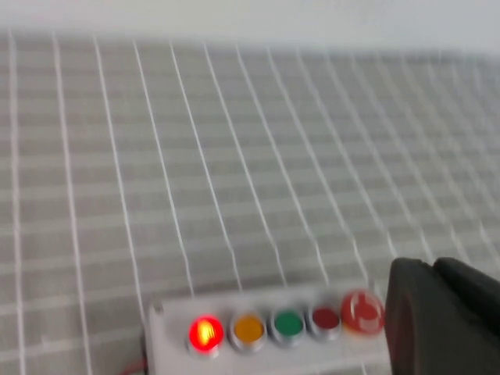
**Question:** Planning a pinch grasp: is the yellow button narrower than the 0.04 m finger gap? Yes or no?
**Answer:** Yes.

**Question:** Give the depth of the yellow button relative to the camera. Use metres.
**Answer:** 0.356 m.

